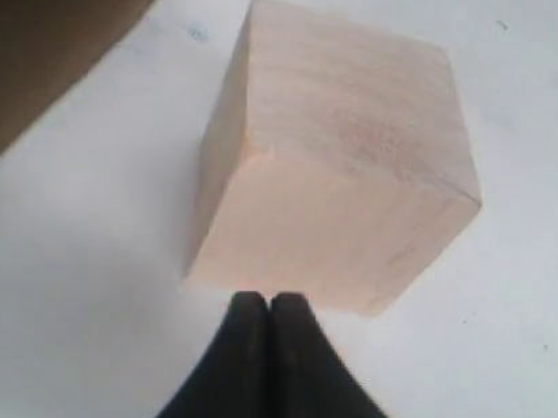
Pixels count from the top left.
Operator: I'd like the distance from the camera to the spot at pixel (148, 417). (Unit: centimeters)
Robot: Maybe 16.4 centimeters.
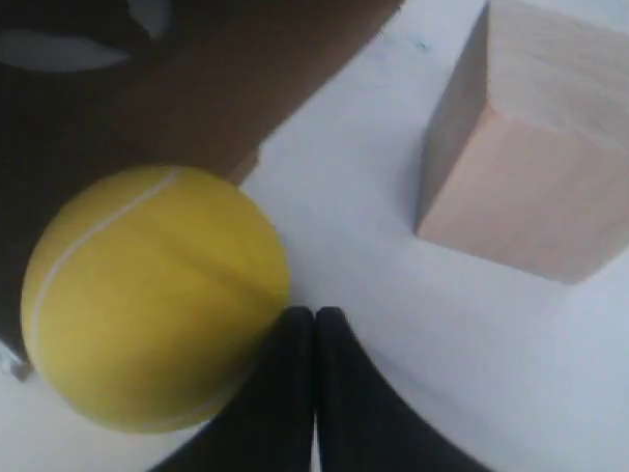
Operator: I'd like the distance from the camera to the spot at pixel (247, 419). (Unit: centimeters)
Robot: Maybe 7.4 centimeters.
